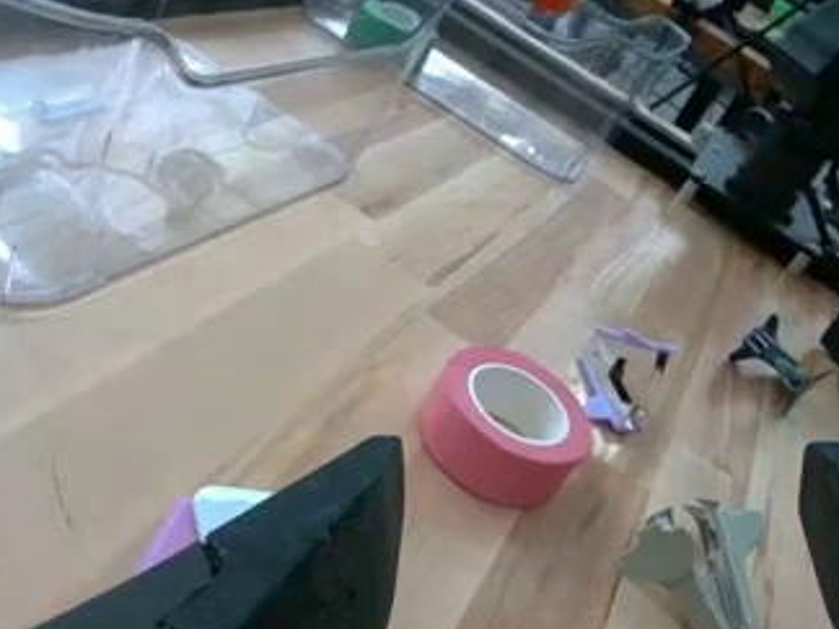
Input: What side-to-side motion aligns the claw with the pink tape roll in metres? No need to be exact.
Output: left by 0.02
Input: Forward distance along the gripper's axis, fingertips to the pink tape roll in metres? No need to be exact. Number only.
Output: 0.20
